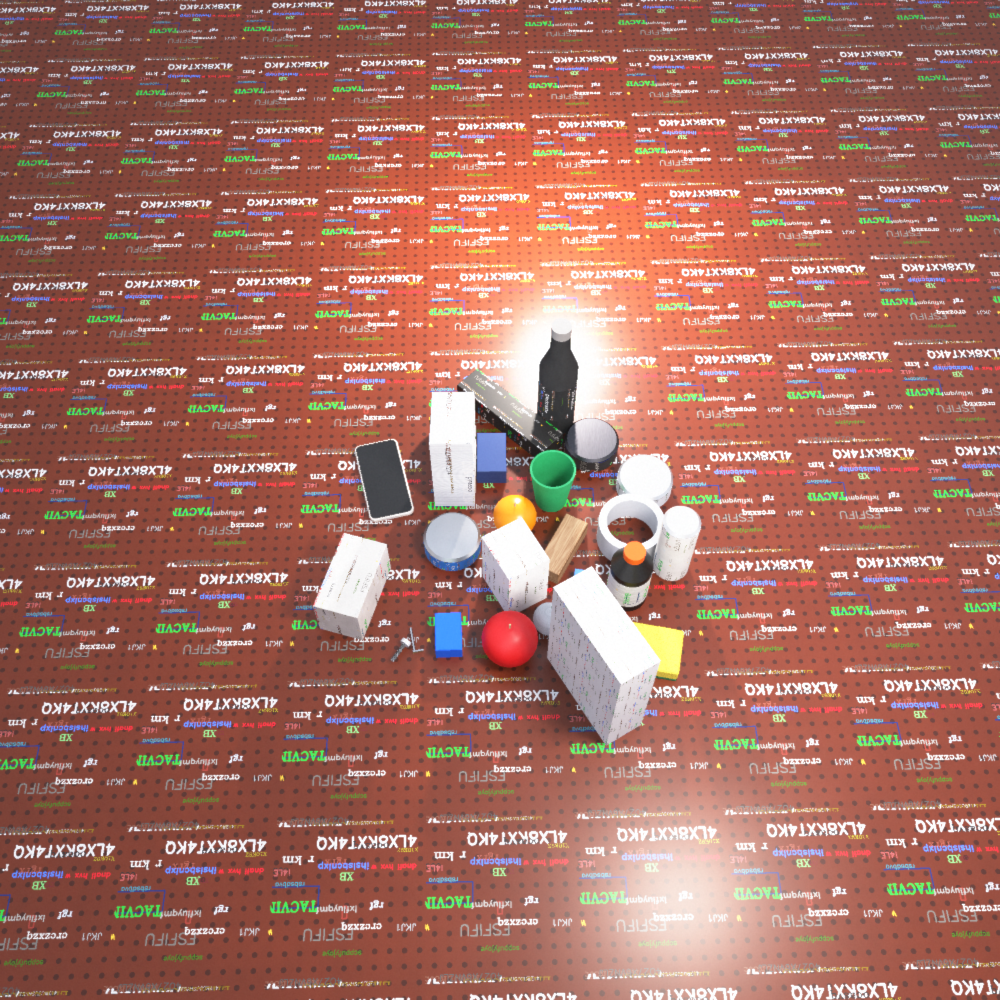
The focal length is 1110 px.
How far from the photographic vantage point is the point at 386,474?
173.0cm

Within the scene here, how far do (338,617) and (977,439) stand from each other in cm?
104.3

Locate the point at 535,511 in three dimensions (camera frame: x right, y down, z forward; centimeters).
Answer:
(5.3, 1.7, 165.9)

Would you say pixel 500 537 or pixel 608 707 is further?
pixel 500 537

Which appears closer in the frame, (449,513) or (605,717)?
(605,717)

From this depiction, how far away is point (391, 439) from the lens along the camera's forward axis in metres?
1.765

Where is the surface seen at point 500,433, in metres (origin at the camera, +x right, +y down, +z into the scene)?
(0.001, -0.104, 1.739)

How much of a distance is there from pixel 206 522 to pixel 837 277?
1.152m

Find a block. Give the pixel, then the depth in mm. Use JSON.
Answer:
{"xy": [448, 635], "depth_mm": 1568}

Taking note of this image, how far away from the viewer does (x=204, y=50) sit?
2.279 m

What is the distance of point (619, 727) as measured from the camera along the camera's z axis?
58.05 inches

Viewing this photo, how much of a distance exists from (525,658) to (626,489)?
0.320 meters

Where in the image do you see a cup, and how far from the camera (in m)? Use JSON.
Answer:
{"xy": [552, 475], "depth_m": 1.703}

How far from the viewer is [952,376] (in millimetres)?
1840

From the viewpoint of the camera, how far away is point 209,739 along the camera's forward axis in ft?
4.972

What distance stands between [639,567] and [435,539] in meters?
0.308

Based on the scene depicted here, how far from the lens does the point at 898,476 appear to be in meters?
1.737

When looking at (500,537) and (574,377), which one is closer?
(500,537)

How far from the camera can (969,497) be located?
1717mm
